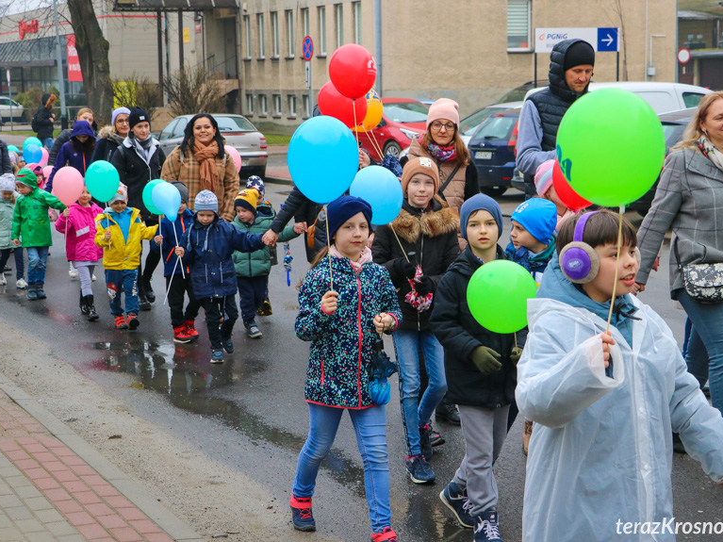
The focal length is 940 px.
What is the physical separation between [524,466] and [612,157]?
9.34 ft

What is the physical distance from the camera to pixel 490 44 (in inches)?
1433

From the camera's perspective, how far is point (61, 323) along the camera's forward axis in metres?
9.43

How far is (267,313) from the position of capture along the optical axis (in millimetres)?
9541

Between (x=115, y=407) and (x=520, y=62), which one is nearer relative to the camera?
(x=115, y=407)

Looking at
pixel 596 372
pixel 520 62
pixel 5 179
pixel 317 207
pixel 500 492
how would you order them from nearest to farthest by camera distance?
1. pixel 596 372
2. pixel 500 492
3. pixel 317 207
4. pixel 5 179
5. pixel 520 62

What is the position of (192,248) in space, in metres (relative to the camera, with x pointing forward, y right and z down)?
(7.91, -1.43, -0.19)

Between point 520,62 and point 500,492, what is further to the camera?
point 520,62

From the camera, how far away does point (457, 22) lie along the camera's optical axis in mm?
35841

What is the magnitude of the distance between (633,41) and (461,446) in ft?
114

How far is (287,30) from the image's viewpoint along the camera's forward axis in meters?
43.3

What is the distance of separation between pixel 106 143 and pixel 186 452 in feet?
18.1

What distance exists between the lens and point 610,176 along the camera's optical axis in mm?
3158

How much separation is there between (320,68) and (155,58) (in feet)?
69.1

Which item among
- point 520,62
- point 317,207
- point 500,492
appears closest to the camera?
point 500,492

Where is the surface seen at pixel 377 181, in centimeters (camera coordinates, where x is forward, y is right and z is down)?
(519, 9, -50)

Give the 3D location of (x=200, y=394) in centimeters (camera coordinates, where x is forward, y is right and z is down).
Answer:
(710, -123, 94)

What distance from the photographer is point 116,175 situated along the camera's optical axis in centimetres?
907

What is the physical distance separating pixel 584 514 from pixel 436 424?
10.7 feet

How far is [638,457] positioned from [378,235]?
2657 millimetres

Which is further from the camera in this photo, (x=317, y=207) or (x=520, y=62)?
(x=520, y=62)

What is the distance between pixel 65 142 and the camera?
11454 millimetres

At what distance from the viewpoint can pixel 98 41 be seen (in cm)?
3308
